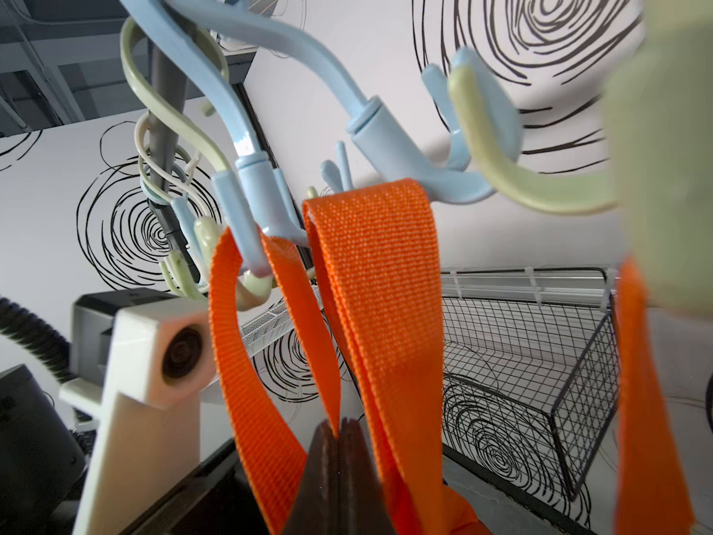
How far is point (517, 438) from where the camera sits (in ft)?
1.871

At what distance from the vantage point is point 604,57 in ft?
0.887

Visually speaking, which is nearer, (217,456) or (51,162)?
(217,456)

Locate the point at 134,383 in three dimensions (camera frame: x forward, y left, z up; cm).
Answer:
(9.6, 7.5, -3.7)

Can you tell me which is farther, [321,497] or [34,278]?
[34,278]

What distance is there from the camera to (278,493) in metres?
0.096

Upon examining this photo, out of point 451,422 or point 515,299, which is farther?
point 451,422

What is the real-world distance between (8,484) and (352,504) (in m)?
0.158

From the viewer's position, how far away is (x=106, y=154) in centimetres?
62.1

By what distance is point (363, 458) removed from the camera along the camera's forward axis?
7.6 centimetres

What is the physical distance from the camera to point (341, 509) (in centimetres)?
6.4

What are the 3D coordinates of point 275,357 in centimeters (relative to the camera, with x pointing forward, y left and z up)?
(83.0, 23.2, -23.7)

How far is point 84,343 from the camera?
0.335ft

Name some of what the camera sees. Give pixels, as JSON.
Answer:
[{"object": "pale blue hook", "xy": [242, 222]}]

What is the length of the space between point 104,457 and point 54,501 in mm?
73

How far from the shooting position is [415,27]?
0.374m

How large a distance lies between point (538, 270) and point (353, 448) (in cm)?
35.5

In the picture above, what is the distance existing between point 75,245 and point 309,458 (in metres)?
0.779
